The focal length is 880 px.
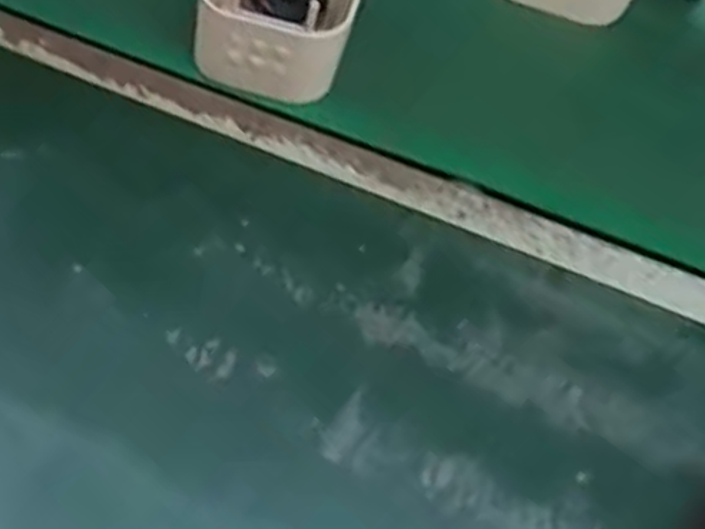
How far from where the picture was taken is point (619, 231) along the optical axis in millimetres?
529

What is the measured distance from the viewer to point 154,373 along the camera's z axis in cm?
43.0

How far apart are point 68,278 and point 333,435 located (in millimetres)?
154

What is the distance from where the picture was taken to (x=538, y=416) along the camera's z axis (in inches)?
18.23

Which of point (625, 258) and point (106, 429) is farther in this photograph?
point (625, 258)

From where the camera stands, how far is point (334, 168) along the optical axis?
1.693 feet

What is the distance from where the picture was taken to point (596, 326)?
49.2cm

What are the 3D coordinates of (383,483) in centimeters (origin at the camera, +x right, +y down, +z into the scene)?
(1.0, 10.0, 42.8)

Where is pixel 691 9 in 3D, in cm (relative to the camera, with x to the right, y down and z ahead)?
(20.5, -16.5, 64.7)

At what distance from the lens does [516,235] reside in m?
0.513

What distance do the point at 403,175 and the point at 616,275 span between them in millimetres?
118

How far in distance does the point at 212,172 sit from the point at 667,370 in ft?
0.800

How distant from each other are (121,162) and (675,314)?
0.292 m

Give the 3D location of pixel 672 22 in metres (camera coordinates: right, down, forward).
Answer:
(0.190, -0.154, 0.632)

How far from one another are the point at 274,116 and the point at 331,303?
0.125 m

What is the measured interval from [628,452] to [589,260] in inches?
4.06

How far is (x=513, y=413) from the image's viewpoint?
18.13 inches

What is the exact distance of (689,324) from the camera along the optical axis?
1.644ft

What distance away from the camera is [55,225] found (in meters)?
0.451
